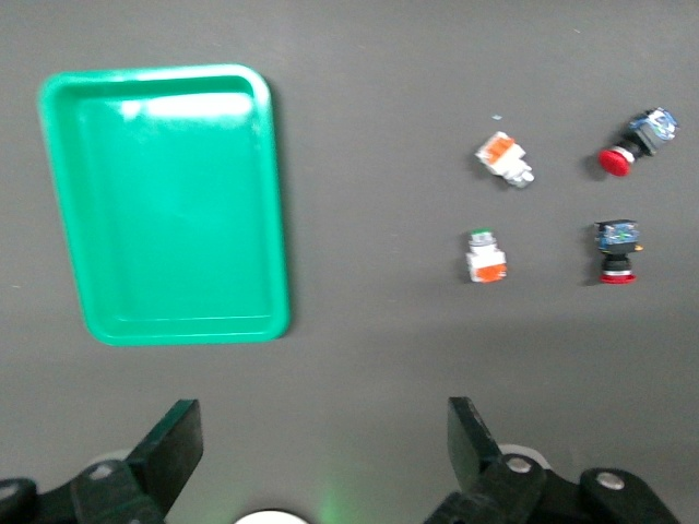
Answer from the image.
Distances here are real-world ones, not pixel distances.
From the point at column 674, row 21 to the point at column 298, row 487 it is 0.762 m.
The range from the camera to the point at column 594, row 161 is 0.506 m.
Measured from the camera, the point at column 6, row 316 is 0.576 m away.
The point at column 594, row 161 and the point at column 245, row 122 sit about 0.423 m from each other.
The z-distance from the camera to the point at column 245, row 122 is 0.505 m.
